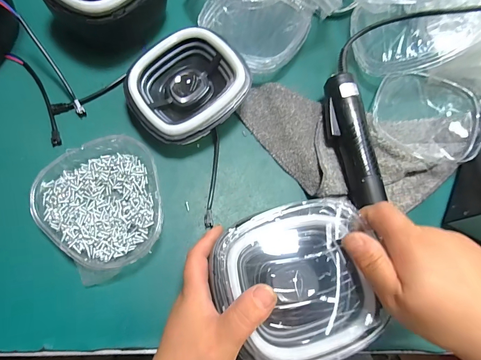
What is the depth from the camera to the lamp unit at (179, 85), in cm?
36.6
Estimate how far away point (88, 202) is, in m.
0.321
